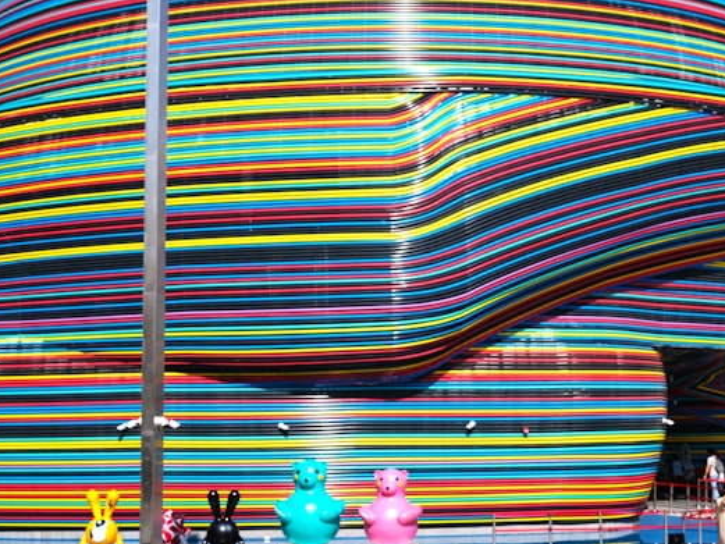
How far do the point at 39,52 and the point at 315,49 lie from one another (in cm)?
706

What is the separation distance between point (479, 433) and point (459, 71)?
298 inches

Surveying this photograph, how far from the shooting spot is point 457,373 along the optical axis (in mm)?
26461

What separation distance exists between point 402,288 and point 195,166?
190 inches

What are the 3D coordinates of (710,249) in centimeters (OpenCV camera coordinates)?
(787, -50, 2906)

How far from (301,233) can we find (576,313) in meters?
6.45

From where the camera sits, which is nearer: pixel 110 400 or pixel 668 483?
pixel 110 400

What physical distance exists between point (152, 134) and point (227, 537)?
8.15 m

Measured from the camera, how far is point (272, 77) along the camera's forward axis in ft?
88.0

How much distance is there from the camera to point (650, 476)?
2805cm

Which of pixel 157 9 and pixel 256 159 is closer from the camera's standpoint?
pixel 157 9

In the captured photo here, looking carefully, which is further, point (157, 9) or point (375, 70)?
point (375, 70)

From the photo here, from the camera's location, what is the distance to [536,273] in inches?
1046

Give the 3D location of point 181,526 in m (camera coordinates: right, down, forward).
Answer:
(-3.39, 4.78, 24.67)

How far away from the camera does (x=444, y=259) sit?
25662mm

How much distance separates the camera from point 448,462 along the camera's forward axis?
25997 millimetres

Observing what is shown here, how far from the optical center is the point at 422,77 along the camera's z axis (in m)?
26.9

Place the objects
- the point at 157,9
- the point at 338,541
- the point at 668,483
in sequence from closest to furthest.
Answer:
the point at 157,9 → the point at 338,541 → the point at 668,483

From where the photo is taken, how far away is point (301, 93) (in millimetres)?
26123

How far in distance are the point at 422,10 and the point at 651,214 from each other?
260 inches

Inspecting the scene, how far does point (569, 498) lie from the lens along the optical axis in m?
26.5

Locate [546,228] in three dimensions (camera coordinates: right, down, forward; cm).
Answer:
(378, -89, 2655)

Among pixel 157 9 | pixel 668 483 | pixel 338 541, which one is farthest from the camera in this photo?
pixel 668 483
